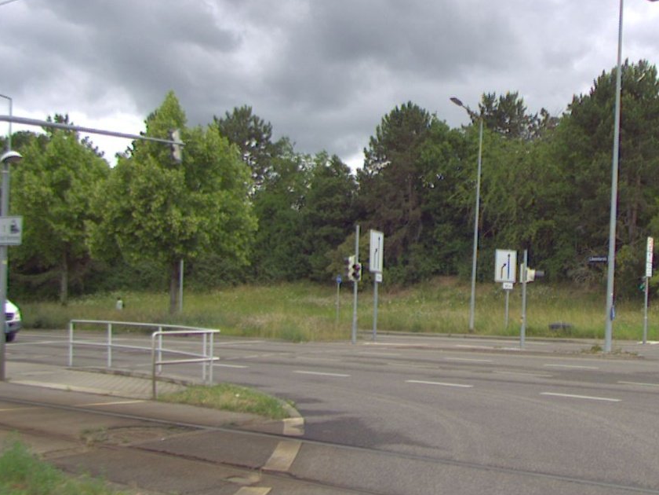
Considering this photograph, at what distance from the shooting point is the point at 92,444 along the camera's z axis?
29.7 feet

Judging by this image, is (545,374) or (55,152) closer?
(545,374)

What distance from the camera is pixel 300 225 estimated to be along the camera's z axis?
62.9 meters

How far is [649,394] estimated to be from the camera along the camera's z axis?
13532 millimetres

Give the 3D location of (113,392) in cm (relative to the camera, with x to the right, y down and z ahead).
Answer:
(-371, 243, 1370)

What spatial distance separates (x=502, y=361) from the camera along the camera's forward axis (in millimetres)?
21320

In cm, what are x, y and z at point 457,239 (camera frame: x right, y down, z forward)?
(969, -57, 5836)

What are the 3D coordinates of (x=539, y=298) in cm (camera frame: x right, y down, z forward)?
(1341, 310, 4858)

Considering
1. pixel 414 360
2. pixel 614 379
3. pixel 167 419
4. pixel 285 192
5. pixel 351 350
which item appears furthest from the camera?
pixel 285 192

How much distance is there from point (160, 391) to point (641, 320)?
30.4 metres

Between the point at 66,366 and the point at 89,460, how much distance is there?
1233cm

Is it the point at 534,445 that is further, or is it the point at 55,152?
the point at 55,152

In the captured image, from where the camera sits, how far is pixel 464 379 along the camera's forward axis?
53.4ft

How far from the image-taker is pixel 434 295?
52309 mm

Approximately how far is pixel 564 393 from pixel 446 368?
5.34m

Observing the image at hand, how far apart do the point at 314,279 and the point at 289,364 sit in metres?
41.1

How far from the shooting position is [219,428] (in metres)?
9.96

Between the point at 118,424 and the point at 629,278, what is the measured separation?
4200 centimetres

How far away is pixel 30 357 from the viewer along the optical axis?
2254cm

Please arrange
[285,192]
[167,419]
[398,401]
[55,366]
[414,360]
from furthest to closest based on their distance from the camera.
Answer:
[285,192] → [414,360] → [55,366] → [398,401] → [167,419]

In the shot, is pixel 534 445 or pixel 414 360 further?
pixel 414 360

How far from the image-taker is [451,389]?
14.3 meters

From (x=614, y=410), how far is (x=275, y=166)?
194 ft
